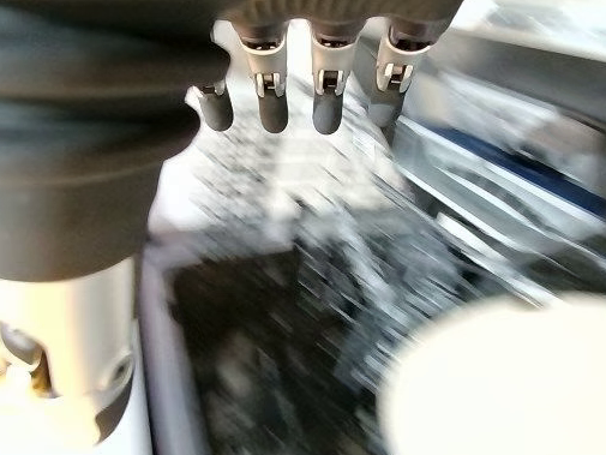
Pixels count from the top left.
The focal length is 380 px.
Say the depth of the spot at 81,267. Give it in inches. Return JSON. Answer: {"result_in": 2.8}
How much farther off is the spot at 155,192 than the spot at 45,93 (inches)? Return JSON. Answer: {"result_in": 1.0}
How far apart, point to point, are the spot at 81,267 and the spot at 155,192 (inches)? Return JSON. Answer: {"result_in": 0.8}
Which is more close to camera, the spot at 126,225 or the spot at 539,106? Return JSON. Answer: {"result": "spot at 126,225"}
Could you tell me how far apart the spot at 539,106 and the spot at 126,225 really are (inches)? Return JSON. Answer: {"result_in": 12.0}
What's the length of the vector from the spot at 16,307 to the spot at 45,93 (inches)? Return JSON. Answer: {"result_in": 2.2}
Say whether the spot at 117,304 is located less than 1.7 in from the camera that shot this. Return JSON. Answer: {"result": false}
